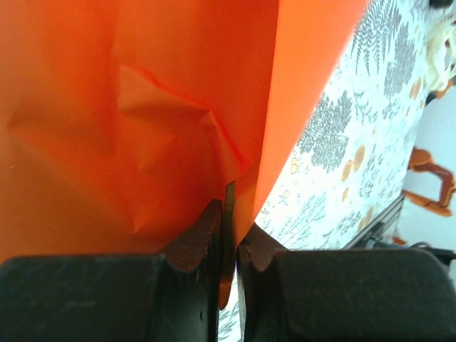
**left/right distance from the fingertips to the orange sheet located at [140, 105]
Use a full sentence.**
The left/right gap between the gripper fingers and the orange sheet measures 0.044 m left.

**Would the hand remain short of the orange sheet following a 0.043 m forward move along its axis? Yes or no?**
no

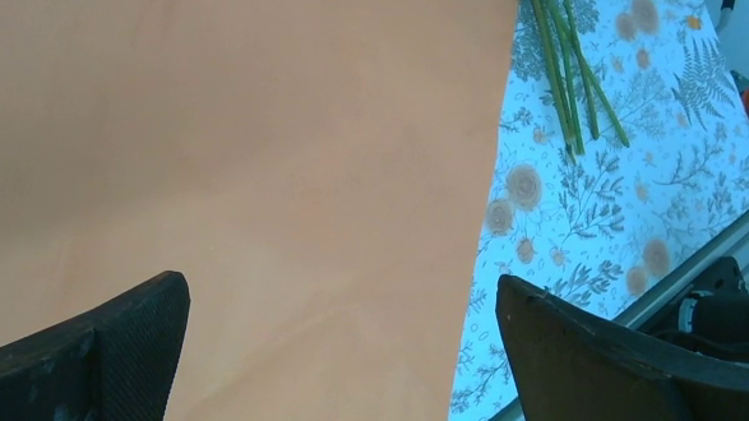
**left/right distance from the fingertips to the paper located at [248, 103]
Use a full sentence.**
The left/right gap between the gripper fingers and the paper located at [248, 103] measures 0.063 m left.

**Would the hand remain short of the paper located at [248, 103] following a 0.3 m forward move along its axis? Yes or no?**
no

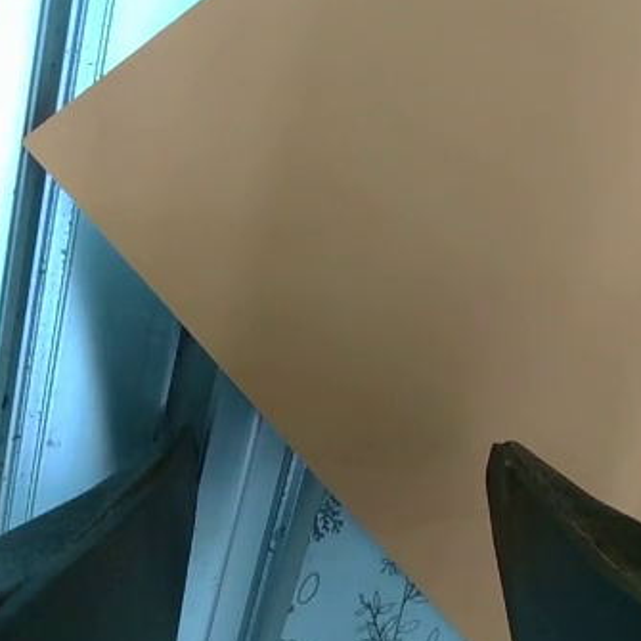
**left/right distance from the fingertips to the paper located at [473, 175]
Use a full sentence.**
The left/right gap between the gripper fingers and the paper measures 0.024 m right.

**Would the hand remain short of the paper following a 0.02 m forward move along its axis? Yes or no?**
yes

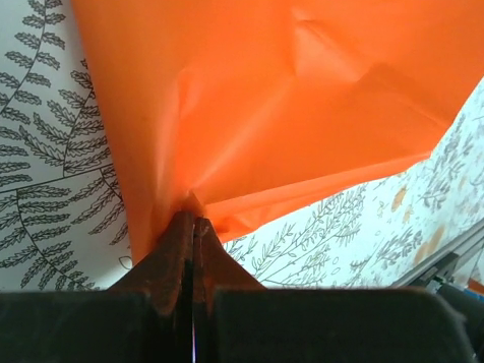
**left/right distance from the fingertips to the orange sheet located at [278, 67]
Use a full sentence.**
The left/right gap between the gripper fingers and the orange sheet measures 0.034 m right.

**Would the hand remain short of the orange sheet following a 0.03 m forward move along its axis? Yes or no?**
yes

